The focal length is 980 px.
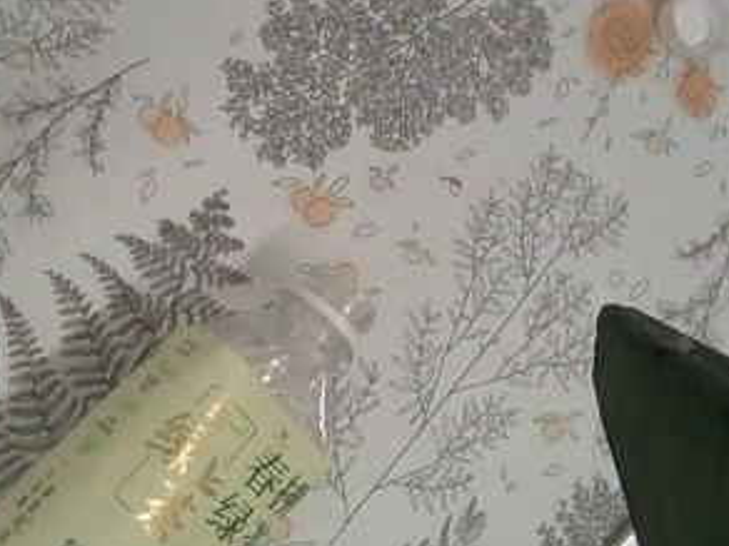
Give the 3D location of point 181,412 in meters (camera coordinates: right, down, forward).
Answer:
(-0.051, 0.039, 0.271)

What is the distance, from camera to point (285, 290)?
0.31 metres

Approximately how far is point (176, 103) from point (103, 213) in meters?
0.04

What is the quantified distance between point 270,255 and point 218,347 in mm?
67

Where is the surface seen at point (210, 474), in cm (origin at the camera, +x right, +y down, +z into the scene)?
(-4.3, 5.6, 27.5)

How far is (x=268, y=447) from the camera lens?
286 mm

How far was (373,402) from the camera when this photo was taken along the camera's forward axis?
34.9 centimetres

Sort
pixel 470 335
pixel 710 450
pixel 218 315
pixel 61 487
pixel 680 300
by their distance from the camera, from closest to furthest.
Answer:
1. pixel 710 450
2. pixel 61 487
3. pixel 218 315
4. pixel 470 335
5. pixel 680 300

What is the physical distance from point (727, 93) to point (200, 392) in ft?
0.83

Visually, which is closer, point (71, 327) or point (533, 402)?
point (71, 327)

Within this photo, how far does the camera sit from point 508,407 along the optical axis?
365 mm

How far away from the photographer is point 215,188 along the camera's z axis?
0.33 metres

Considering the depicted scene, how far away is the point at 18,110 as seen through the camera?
31.3 cm

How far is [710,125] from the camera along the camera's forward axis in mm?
397

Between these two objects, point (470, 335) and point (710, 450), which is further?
point (470, 335)

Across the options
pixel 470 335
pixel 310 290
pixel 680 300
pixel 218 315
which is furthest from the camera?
pixel 680 300

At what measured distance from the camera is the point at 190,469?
0.27 metres

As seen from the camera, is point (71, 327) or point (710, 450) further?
point (71, 327)

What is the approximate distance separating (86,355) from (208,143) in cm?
8.2

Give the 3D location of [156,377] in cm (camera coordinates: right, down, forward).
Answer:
(-6.0, 3.0, 28.0)

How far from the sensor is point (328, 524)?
0.34 metres

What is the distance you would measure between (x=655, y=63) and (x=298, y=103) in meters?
0.15

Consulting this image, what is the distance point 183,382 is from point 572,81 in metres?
0.20
